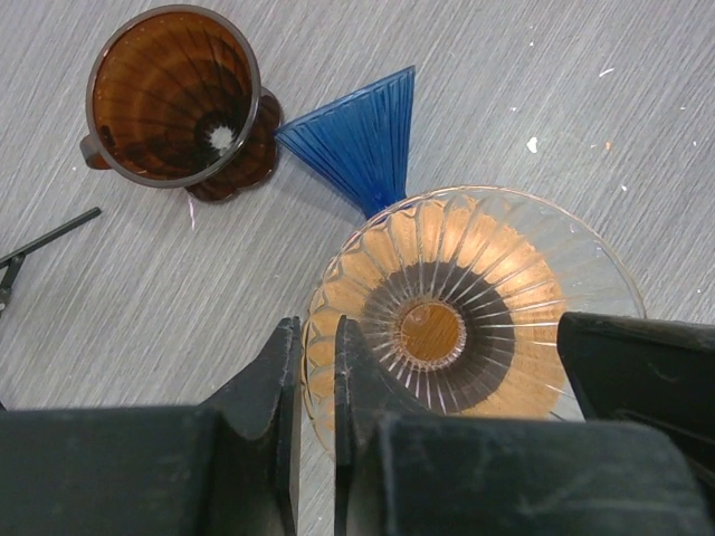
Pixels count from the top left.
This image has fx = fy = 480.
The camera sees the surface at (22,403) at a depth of 14 inches.
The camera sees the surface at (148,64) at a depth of 11 inches.
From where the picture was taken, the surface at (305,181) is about 13 inches away.
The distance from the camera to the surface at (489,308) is 7 inches.
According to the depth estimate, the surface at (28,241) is 14 inches from the camera.
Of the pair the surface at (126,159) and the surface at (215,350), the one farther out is the surface at (215,350).
